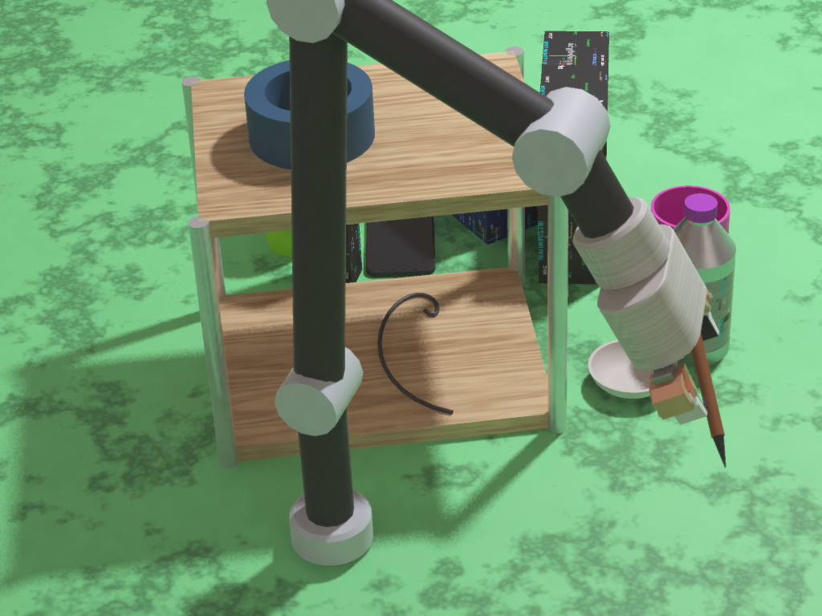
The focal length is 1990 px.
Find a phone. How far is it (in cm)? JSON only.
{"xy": [400, 247], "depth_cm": 205.9}
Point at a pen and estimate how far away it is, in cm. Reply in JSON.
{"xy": [709, 397], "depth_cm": 147.0}
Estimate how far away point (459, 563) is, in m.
1.69
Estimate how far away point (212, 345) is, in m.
1.72
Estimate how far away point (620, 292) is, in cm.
140.9
